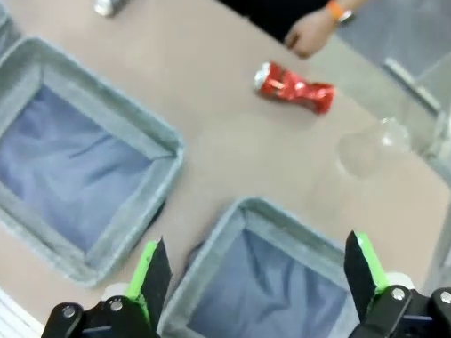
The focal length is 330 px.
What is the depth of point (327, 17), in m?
0.60
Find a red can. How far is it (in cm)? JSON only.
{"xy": [277, 82], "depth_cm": 48.3}
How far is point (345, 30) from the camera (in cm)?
177.3
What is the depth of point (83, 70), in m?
0.37
